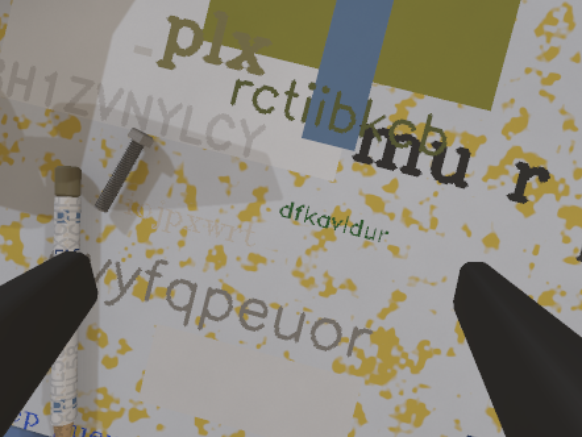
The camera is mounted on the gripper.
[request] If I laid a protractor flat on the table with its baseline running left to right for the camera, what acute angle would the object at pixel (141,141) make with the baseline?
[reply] 59°
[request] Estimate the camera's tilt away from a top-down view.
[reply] 6°
